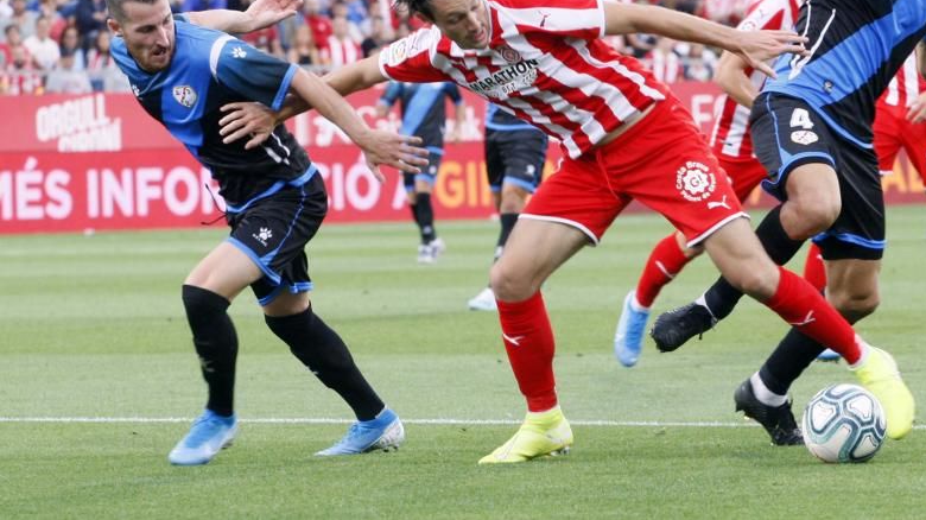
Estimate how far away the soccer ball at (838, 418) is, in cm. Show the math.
Edge pixels: (800, 423), (886, 423)
Actual span ≈ 32.0 cm
Span in pixels = 886 − 800 = 86 px
Focal length ≈ 3930 px
Distance from the camera = focal length × actual span ÷ span in pixels = 3930 × 32.0 ÷ 86 = 1462.3 cm
